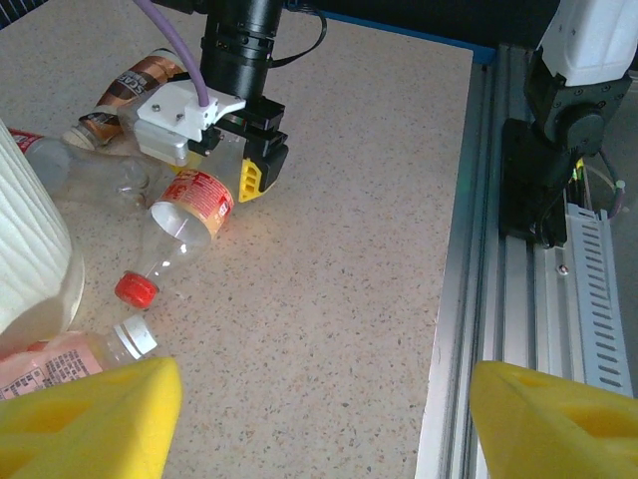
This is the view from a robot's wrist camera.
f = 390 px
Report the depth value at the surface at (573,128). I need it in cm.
35.6 centimeters
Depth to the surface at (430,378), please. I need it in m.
0.329 meters
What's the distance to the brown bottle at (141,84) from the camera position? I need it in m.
0.445 meters
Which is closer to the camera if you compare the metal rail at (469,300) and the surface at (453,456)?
The surface at (453,456)
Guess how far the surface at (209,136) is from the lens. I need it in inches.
11.5 inches
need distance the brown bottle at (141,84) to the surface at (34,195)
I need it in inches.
8.7 inches
